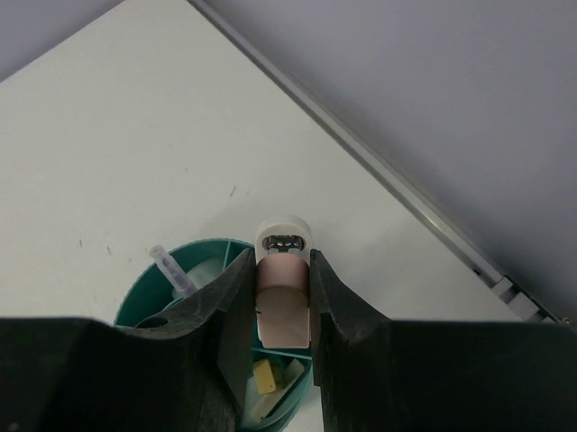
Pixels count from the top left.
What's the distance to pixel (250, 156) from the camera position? approximately 399 millimetres
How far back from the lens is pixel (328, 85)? approximately 412 millimetres
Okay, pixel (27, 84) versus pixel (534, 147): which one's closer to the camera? pixel (534, 147)
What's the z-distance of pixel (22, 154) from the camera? approximately 438 millimetres
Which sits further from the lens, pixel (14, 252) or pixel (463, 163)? pixel (14, 252)
